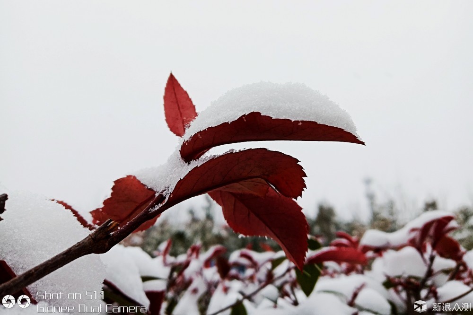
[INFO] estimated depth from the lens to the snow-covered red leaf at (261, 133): 126 millimetres
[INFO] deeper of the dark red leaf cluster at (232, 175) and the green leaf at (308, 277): The green leaf
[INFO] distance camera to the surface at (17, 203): 139 millimetres
